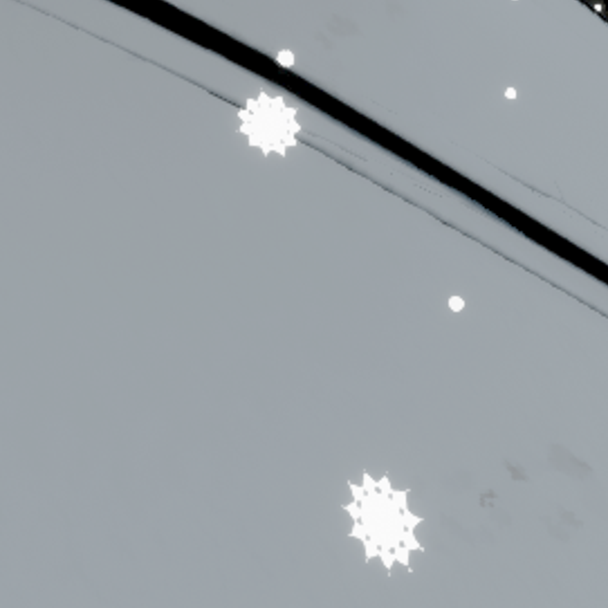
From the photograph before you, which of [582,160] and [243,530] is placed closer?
[243,530]

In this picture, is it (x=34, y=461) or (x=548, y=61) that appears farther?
(x=548, y=61)

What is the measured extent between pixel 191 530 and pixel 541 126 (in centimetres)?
620

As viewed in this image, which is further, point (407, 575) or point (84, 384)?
point (407, 575)

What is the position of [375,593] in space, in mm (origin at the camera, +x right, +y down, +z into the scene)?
(297, 1245, 3529)

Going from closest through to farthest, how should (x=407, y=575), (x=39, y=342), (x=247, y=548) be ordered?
1. (x=39, y=342)
2. (x=247, y=548)
3. (x=407, y=575)

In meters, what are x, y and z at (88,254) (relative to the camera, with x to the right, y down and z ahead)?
(-1.04, -0.25, 3.38)

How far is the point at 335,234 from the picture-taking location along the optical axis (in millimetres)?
4754

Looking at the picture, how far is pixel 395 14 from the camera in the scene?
6.94m

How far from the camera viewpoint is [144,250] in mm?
3639

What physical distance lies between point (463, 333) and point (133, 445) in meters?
2.75

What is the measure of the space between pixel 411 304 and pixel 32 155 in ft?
8.62

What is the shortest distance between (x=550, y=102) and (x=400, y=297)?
4804 mm

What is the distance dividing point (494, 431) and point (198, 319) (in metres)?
2.13

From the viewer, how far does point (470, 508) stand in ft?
13.9

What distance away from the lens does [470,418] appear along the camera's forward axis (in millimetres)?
4664

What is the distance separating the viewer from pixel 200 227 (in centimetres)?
397

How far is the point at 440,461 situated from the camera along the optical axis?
4286mm

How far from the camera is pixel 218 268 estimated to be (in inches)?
154

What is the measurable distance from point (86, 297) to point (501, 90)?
5.76m

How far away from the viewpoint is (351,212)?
501 centimetres

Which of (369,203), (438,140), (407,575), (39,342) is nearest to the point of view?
(39,342)

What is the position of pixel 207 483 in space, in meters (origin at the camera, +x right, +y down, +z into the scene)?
(-0.43, 0.74, 3.23)
